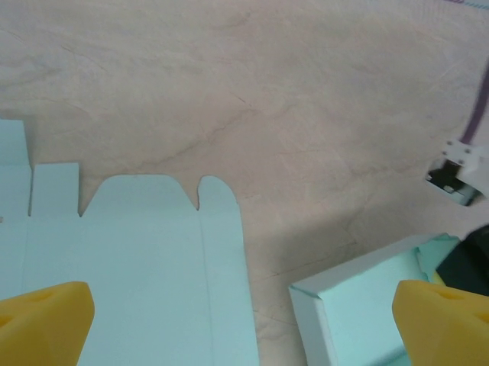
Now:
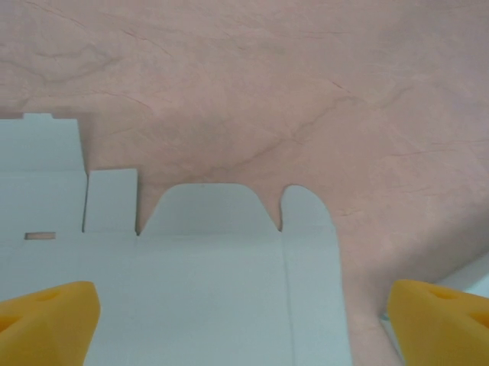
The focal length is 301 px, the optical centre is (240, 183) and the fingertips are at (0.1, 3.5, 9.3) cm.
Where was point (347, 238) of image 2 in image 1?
[248, 214]
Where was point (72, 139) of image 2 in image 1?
[18, 137]
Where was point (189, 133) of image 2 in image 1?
[123, 135]
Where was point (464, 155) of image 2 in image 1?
[332, 153]
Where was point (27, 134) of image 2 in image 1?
out of view
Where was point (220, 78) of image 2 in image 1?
[148, 91]
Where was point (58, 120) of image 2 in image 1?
[5, 120]
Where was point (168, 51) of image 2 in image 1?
[103, 66]
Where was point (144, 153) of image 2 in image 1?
[83, 150]
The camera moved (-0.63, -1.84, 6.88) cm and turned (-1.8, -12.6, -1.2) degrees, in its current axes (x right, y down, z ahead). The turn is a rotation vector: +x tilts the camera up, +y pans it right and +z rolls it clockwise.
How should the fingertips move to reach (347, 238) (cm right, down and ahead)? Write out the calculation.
In image 1: (248, 214)
Lens distortion: small
With the camera's turn undone = (248, 214) rotated by (1.8, 12.6, 1.2) degrees = (315, 206)
Shift in x = 315 - 347 = -32 px
Pixels from centre = 315 - 240 = 75 px
Depth = (focal length * move right - pixels from centre * move ahead) / shift = (301 * (-0.63) - 75 * 6.88) / (-32) = (-189.63 - 516) / (-32) = -705.63 / (-32) = 22.1 cm
Right of the camera = (x - centre x) * depth / focal length = (347 - 240) * 22.1 / 301 = 7.9 cm
Down from the camera = (y - centre y) * depth / focal length = (238 - 183) * 22.1 / 301 = 4.0 cm
From the fingertips = (right, down, depth) - fingertips = (7.9, 4.0, 22.1) - (0.1, 3.5, 9.3) = (7.8, 0.5, 12.8) cm
Between the fingers? no
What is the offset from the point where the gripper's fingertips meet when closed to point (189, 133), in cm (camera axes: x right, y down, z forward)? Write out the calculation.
In image 1: (123, 135)
Lens distortion: small
With the camera's turn undone = (123, 135) rotated by (1.8, 12.6, 1.2) degrees = (195, 127)
Shift in x = 195 - 189 = 6 px, too small to triangulate
Depth by eye: about 23.8 cm
Right of the camera = (x - centre x) * depth / focal length = (189 - 240) * 23.8 / 301 = -4.0 cm
Down from the camera = (y - centre y) * depth / focal length = (133 - 183) * 23.8 / 301 = -4.0 cm
From the fingertips = (right, down, depth) - fingertips = (-4.0, -4.0, 23.8) - (0.1, 3.5, 9.3) = (-4.1, -7.5, 14.5) cm
Between the fingers? no
